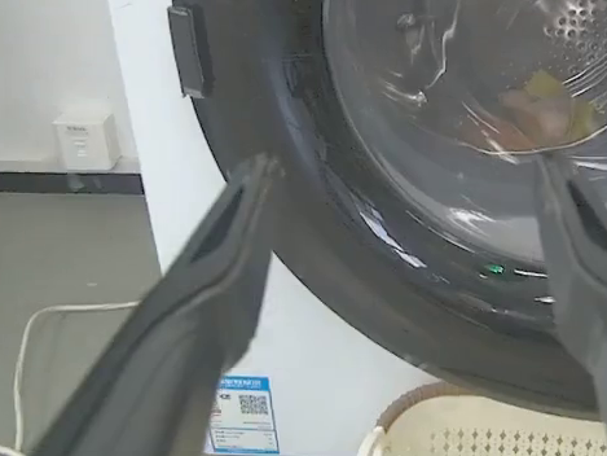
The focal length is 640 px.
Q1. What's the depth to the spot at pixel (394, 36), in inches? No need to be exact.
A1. 18 inches

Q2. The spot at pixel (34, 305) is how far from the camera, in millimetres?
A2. 1014 millimetres

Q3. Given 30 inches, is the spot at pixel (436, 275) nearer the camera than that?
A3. Yes

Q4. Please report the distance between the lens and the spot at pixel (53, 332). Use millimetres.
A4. 960 millimetres

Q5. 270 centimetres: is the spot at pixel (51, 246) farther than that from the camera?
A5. No

